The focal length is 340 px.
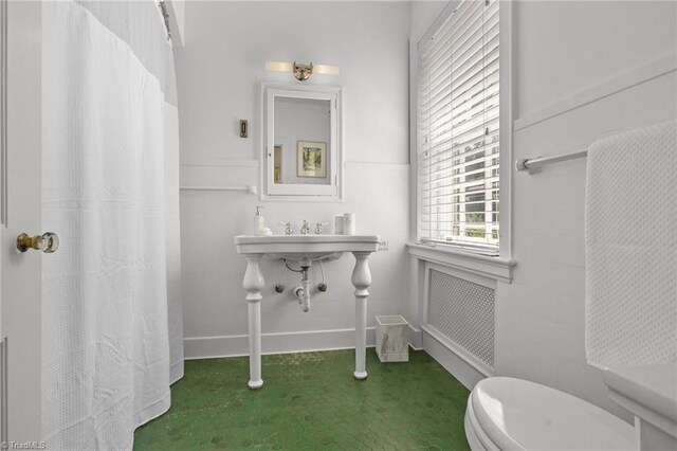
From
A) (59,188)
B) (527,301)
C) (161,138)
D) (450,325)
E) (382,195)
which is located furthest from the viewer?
(382,195)

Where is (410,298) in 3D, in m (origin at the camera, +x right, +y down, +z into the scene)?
(0.51, 0.51, 2.37)

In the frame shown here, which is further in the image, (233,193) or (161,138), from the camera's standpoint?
(233,193)

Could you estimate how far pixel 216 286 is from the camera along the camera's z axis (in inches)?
84.3

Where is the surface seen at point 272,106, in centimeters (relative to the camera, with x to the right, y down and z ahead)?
(-43, -77, 218)

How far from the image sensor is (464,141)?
5.93ft

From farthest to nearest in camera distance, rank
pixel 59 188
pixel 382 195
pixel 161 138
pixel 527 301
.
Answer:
pixel 382 195, pixel 161 138, pixel 527 301, pixel 59 188

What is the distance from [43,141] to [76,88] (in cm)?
22

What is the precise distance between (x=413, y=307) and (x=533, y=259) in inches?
46.1

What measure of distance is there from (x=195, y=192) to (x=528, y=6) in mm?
1938

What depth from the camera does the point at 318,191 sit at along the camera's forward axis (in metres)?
2.24

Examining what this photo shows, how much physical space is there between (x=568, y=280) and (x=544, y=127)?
55cm

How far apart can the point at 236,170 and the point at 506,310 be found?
1698 millimetres

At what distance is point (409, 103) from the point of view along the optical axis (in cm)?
237

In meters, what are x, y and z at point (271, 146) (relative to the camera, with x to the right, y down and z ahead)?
(-0.44, -0.51, 2.19)

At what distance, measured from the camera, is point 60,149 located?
37.2 inches

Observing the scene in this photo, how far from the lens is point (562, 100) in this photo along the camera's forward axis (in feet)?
3.78

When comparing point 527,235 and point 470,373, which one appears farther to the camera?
point 470,373

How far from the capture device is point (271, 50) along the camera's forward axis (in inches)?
86.6

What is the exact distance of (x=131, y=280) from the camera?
4.08 feet

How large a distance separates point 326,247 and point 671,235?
131cm

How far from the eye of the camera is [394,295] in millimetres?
2369

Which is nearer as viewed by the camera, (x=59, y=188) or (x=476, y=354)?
(x=59, y=188)
